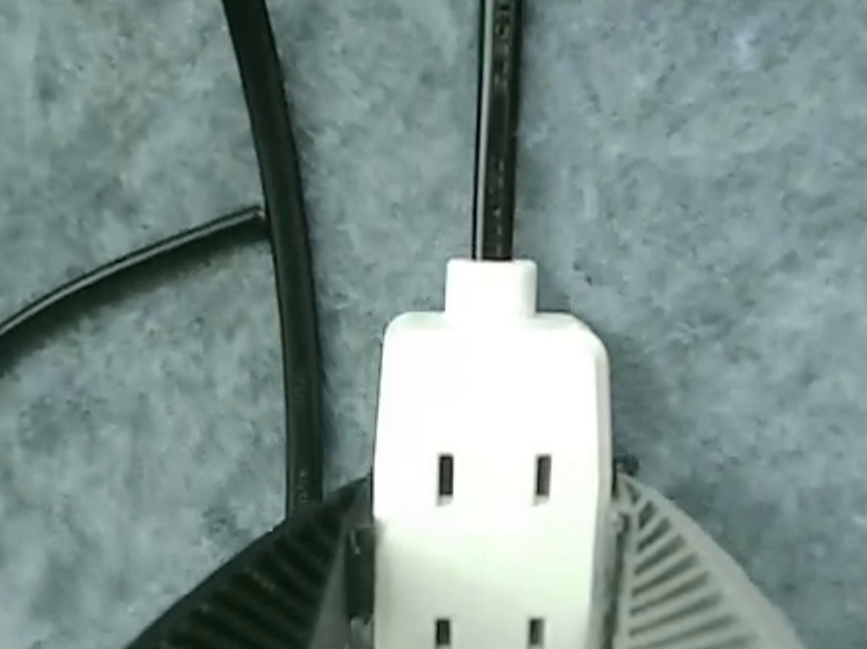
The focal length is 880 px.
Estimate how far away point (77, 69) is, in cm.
11.8
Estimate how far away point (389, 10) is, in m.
0.112
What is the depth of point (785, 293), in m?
0.117
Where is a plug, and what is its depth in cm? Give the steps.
Location: (493, 457)
Edges: (373, 480), (609, 480)
Apparent span = 609 - 373 = 236 px
Actual span ≈ 3.0 cm
Depth = focal length × actual span / apparent span = 880 × 3.0 / 236 = 11.2 cm
